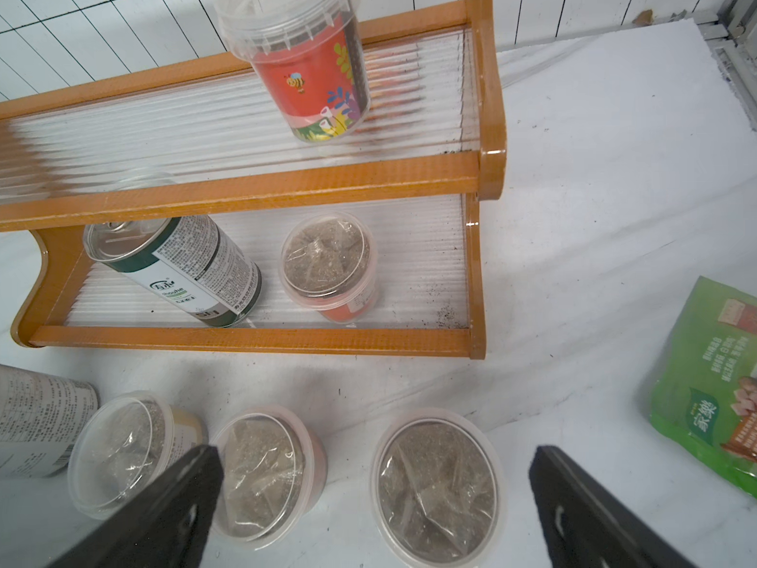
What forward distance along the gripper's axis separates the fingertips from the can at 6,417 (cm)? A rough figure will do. roughly 12 cm
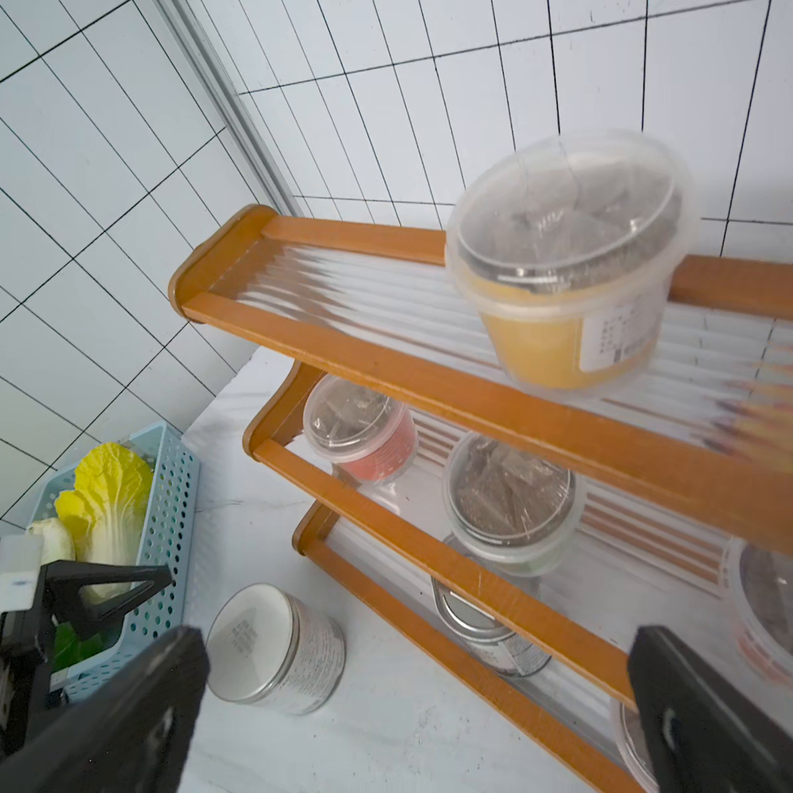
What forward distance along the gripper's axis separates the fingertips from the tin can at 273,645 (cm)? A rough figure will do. roughly 18 cm
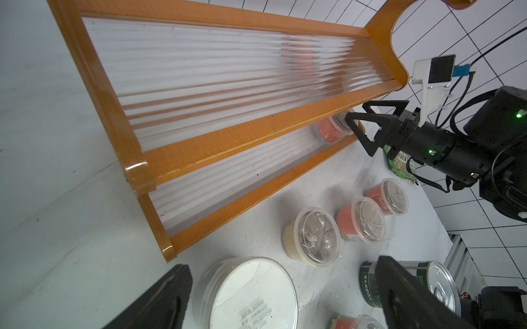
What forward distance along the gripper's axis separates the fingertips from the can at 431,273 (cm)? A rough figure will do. roughly 11 cm
